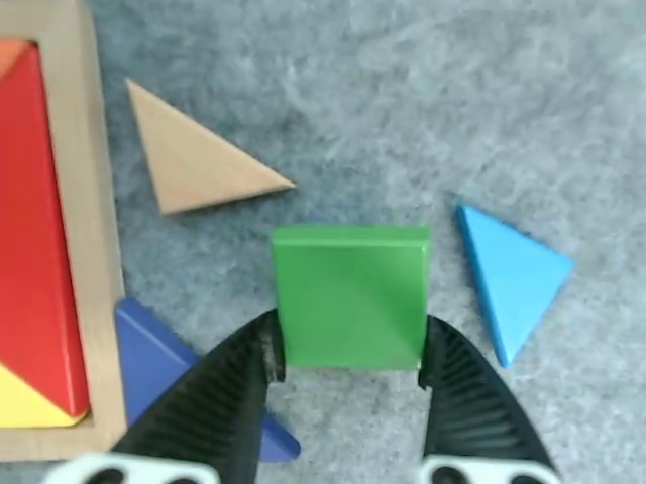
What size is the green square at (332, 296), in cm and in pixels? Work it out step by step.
Physical span ~ 3.4 cm
Endpoints: (277, 295), (425, 299)
Apparent span = sqrt((425 - 277)**2 + (299 - 295)**2) = 148 px
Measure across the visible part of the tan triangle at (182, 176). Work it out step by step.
Physical span ~ 2.3 cm
Endpoints: (161, 210), (211, 132)
Apparent span = sqrt((211 - 161)**2 + (210 - 132)**2) = 93 px
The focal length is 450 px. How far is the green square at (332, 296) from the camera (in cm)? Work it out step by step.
Depth = focal length * physical span / apparent span = 450 * 3.4 / 148 = 10.3 cm
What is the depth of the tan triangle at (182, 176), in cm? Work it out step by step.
Depth = focal length * physical span / apparent span = 450 * 2.3 / 93 = 11.1 cm
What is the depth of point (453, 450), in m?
0.08
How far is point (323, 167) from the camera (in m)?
0.12
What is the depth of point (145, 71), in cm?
11.7
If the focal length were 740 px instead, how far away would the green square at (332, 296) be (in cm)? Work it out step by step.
Depth = focal length * physical span / apparent span = 740 * 3.4 / 148 = 17.0 cm
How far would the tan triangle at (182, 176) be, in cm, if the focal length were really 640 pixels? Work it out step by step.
Depth = focal length * physical span / apparent span = 640 * 2.3 / 93 = 15.8 cm
